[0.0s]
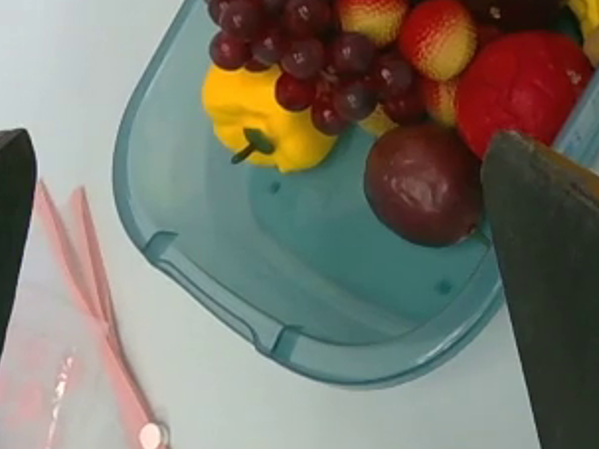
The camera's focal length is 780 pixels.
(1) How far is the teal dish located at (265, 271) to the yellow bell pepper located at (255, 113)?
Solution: 9.2 cm.
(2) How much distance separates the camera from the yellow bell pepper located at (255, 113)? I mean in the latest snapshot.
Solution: 42.7 cm.
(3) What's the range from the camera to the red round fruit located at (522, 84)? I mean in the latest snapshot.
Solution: 33.1 cm.
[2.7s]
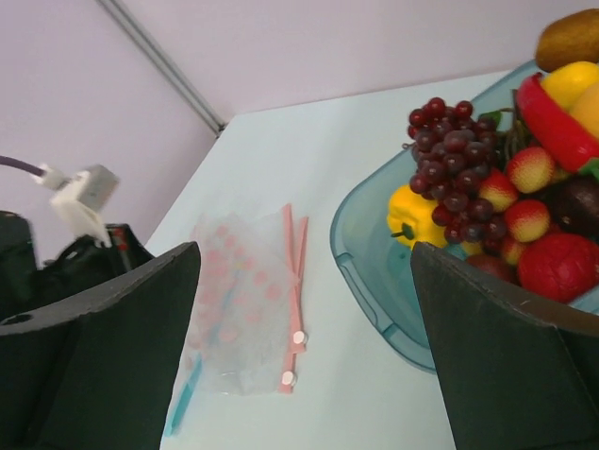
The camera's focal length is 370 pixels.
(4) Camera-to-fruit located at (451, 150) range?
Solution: 34.5 cm.
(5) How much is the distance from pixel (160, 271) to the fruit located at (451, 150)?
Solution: 31.4 cm.
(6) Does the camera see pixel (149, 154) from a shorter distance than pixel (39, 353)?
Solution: No.
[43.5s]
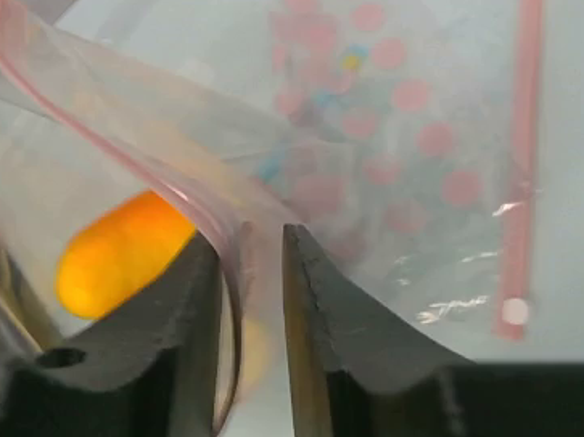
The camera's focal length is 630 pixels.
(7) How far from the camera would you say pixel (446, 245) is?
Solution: 42.1 cm.
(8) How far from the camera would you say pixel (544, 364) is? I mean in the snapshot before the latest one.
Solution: 6.5 cm.
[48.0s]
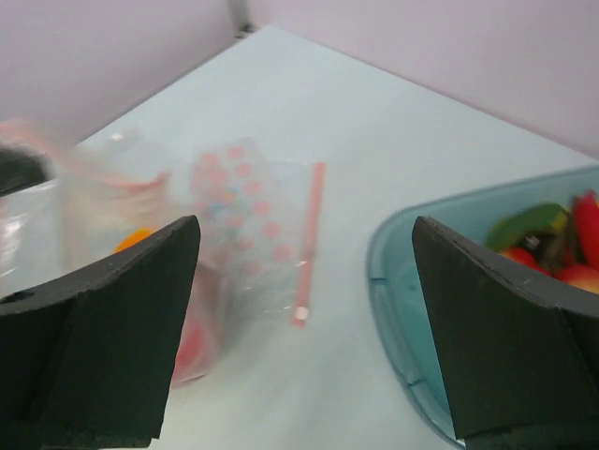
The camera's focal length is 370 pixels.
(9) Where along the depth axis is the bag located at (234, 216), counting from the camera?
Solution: 58.5 cm.
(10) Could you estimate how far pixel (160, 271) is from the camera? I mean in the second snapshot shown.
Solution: 11.1 cm.
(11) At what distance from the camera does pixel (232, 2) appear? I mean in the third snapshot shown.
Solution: 57.5 cm.
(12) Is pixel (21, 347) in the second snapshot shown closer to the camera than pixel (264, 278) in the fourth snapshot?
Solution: Yes.
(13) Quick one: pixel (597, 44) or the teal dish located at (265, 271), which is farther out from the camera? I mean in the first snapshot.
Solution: The teal dish located at (265, 271).
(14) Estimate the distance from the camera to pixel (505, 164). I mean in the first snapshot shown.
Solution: 13.8 cm.
